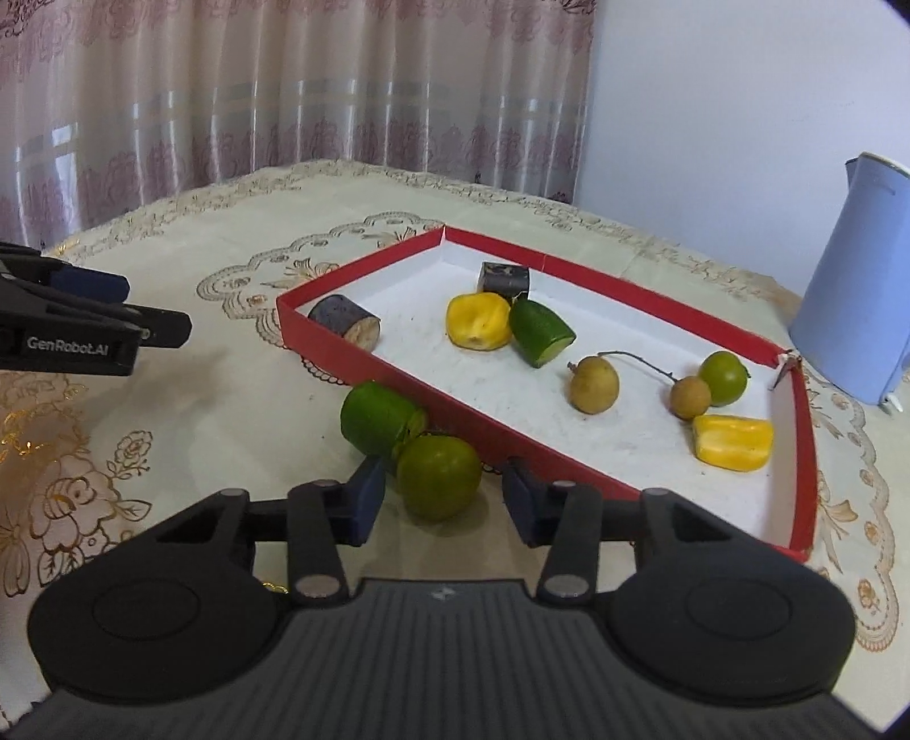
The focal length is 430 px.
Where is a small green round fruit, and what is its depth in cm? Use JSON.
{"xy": [441, 471], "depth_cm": 13.8}
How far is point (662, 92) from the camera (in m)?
0.909
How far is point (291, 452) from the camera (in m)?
0.195
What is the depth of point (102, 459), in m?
0.167
